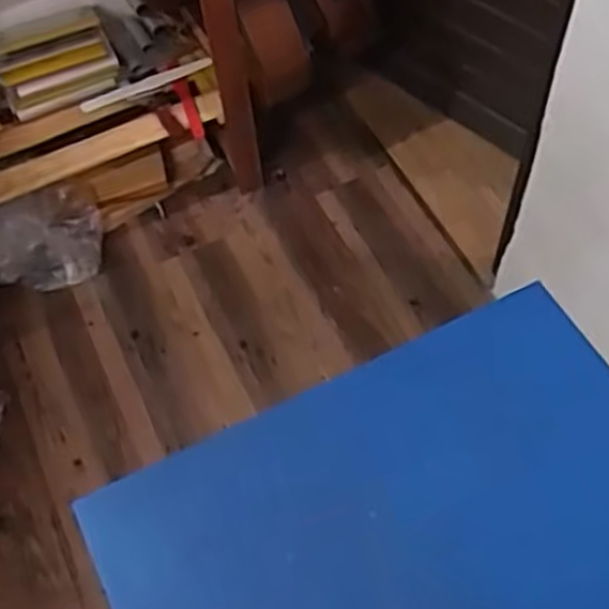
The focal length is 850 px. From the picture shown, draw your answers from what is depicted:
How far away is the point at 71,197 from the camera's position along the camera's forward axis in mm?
1871

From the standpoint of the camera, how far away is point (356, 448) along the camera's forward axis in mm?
832

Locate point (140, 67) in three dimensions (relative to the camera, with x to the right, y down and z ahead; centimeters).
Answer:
(-33.7, -48.7, 172.0)

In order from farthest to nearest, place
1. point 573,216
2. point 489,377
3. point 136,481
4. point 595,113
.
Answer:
point 573,216 → point 595,113 → point 489,377 → point 136,481

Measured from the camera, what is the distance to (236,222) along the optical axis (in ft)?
6.36

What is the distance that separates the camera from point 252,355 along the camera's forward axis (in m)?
1.71

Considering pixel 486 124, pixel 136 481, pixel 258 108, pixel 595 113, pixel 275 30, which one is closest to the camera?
pixel 136 481

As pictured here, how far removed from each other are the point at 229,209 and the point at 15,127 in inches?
19.53

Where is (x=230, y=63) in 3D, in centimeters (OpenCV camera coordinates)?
(-14.8, -48.0, 167.6)

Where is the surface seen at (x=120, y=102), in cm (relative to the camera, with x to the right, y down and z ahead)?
(-38.2, -42.0, 173.7)

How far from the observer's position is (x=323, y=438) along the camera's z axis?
0.81m

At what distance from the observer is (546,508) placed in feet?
3.00

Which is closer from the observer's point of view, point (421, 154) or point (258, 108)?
point (258, 108)

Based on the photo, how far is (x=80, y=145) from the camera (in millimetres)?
1653

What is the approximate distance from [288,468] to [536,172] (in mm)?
825

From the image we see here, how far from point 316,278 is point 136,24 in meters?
0.65

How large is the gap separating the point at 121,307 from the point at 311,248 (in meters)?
0.44

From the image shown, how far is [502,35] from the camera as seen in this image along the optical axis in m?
1.82

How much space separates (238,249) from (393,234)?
35.9 cm

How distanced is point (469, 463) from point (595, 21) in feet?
2.06

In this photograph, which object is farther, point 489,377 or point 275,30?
point 275,30

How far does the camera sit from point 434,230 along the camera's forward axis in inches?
76.15

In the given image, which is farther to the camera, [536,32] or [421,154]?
[421,154]
